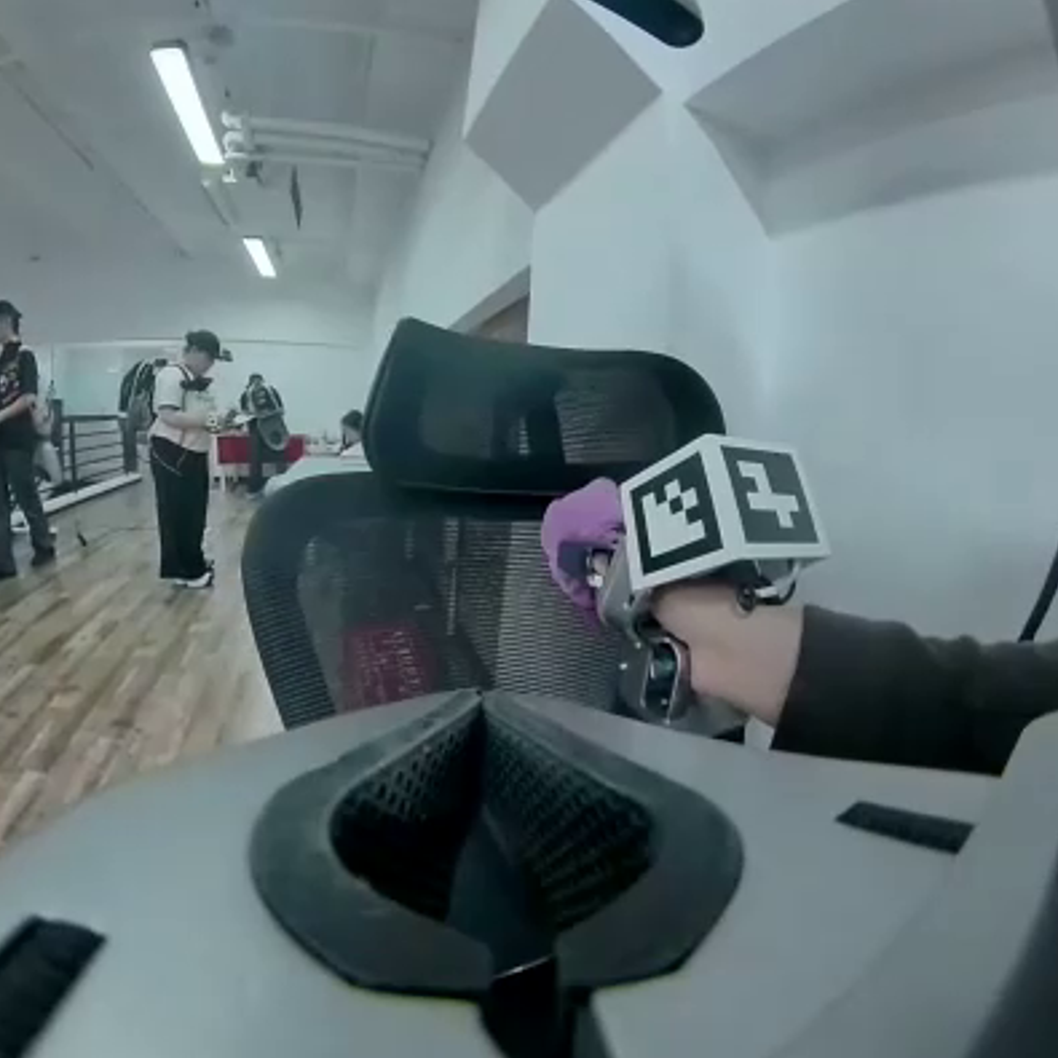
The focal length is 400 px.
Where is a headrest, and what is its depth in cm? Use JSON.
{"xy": [467, 416], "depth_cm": 35.1}
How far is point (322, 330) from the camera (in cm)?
432.1
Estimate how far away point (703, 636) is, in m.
0.21
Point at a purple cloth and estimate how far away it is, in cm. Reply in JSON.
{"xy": [579, 526], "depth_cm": 33.3}
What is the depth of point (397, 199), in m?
2.90
